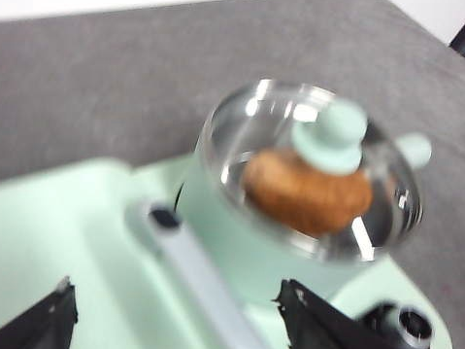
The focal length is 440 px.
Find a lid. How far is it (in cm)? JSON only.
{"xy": [335, 146], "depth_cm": 27.9}
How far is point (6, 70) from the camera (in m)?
0.49
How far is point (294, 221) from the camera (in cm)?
30.4
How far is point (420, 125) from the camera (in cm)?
63.3
